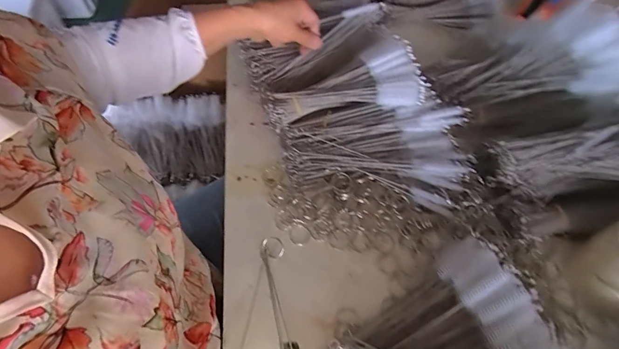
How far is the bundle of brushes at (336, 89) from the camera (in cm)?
46.5
